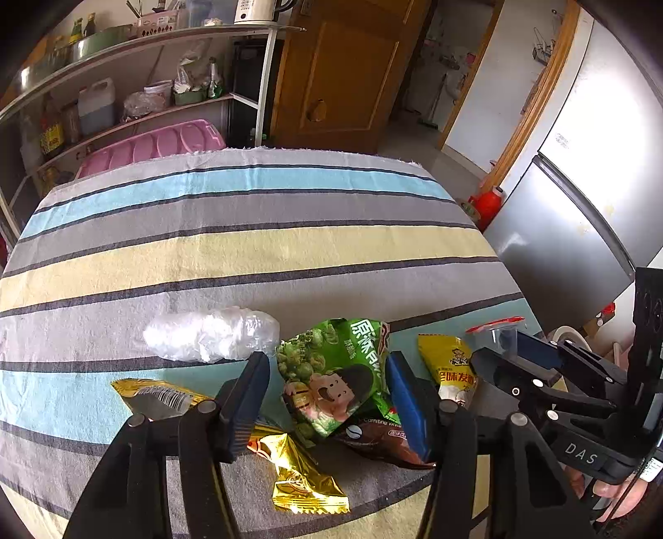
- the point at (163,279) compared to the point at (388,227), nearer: the point at (163,279)
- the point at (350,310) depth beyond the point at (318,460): 5.9 cm
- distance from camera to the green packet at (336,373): 10.9 cm
